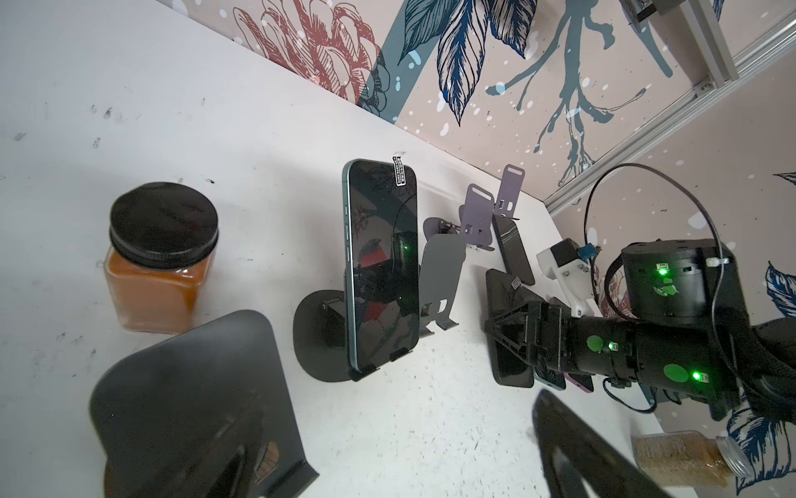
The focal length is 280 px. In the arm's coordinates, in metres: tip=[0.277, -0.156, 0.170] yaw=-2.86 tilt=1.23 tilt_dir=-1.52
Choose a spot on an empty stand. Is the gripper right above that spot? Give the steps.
Empty stand: pixel (444, 267)
Where the gripper would land: (296, 443)
Error right in the picture ≈ 0.118 m
Error up in the picture ≈ 0.150 m
Picture right, in the arm's axes = (cos(yaw), sin(yaw)) = (cos(-2.86), sin(-2.86)) = (-0.961, -0.278)
Picture up, in the arm's axes = (-sin(yaw), cos(yaw)) = (0.278, -0.961)
Move = error right × picture right + error up × picture up = 0.118 × (-0.961, -0.278) + 0.150 × (0.278, -0.961) = (-0.072, -0.177) m
Target = tip + move = (0.277, -0.156) + (-0.072, -0.177) = (0.205, -0.333) m
Distance to move = √((-0.072)² + (-0.177)²) = 0.191 m
Lined up (within 0.02 m)? 0.191 ≥ 0.02, so no
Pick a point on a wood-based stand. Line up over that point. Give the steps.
Wood-based stand: pixel (185, 388)
Where the gripper would land: (296, 443)
Error right in the picture ≈ -0.062 m
Error up in the picture ≈ 0.013 m
Picture right, in the arm's axes = (cos(yaw), sin(yaw)) = (cos(-2.86), sin(-2.86)) = (-0.961, -0.278)
Picture up, in the arm's axes = (-sin(yaw), cos(yaw)) = (0.278, -0.961)
Move = error right × picture right + error up × picture up = -0.062 × (-0.961, -0.278) + 0.013 × (0.278, -0.961) = (0.063, 0.005) m
Target = tip + move = (0.277, -0.156) + (0.063, 0.005) = (0.340, -0.151) m
Distance to move = √(0.063² + 0.005²) = 0.063 m
Already lined up (within 0.02 m)? 0.063 ≥ 0.02, so no
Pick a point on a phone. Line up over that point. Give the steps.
Phone: pixel (384, 262)
Where the gripper would land: (296, 443)
Error right in the picture ≈ 0.032 m
Error up in the picture ≈ 0.106 m
Picture right, in the arm's axes = (cos(yaw), sin(yaw)) = (cos(-2.86), sin(-2.86)) = (-0.961, -0.278)
Picture up, in the arm's axes = (-sin(yaw), cos(yaw)) = (0.278, -0.961)
Move = error right × picture right + error up × picture up = 0.032 × (-0.961, -0.278) + 0.106 × (0.278, -0.961) = (-0.001, -0.111) m
Target = tip + move = (0.277, -0.156) + (-0.001, -0.111) = (0.276, -0.267) m
Distance to move = √((-0.001)² + (-0.111)²) = 0.111 m
Already lined up (within 0.02 m)? 0.111 ≥ 0.02, so no
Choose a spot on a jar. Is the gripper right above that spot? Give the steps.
Jar: pixel (158, 276)
Where the gripper would land: (296, 443)
Error right in the picture ≈ -0.092 m
Error up in the picture ≈ 0.059 m
Picture right, in the arm's axes = (cos(yaw), sin(yaw)) = (cos(-2.86), sin(-2.86)) = (-0.961, -0.278)
Picture up, in the arm's axes = (-sin(yaw), cos(yaw)) = (0.278, -0.961)
Move = error right × picture right + error up × picture up = -0.092 × (-0.961, -0.278) + 0.059 × (0.278, -0.961) = (0.105, -0.031) m
Target = tip + move = (0.277, -0.156) + (0.105, -0.031) = (0.382, -0.187) m
Distance to move = √(0.105² + (-0.031)²) = 0.109 m
Lined up (within 0.02 m)? 0.109 ≥ 0.02, so no
